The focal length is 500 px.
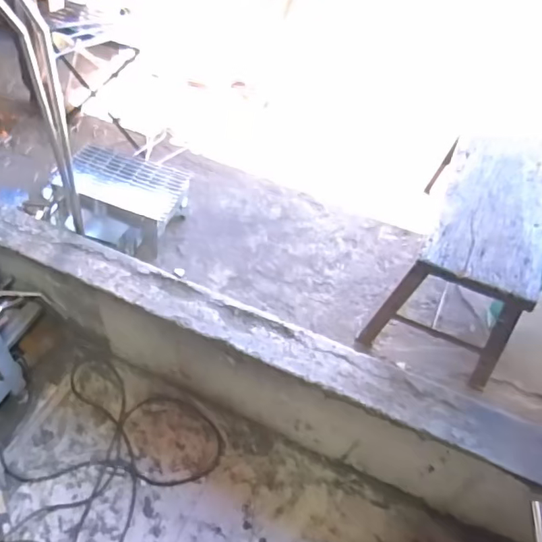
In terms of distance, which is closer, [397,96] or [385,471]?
[385,471]

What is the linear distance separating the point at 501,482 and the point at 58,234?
131.5cm

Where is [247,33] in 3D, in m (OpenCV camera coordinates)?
(-0.101, -0.966, 2.054)

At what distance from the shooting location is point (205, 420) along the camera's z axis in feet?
4.877

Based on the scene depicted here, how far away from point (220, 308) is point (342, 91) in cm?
132.7

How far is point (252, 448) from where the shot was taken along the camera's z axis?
1433mm

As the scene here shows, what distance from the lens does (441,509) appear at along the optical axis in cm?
144.6

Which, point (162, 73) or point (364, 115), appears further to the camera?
point (364, 115)

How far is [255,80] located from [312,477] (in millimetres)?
1572

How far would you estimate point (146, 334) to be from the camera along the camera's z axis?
1.407m

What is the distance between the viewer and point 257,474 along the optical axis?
1397mm

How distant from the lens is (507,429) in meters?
1.197

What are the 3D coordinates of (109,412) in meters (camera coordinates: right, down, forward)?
(-0.493, 0.433, 1.461)

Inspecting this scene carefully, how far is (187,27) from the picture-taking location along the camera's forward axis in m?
2.033

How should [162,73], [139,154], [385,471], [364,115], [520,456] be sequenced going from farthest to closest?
[364,115]
[162,73]
[139,154]
[385,471]
[520,456]

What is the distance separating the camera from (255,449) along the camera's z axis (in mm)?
1434

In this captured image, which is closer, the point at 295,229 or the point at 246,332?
the point at 246,332

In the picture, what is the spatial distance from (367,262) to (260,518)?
2.762 feet

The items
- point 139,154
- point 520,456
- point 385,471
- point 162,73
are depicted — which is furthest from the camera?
point 162,73

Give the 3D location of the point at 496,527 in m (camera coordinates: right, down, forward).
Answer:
(0.567, 0.652, 1.307)

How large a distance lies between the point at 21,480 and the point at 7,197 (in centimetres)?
89.3

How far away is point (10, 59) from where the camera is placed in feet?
6.672

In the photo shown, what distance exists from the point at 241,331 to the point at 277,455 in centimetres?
42.1
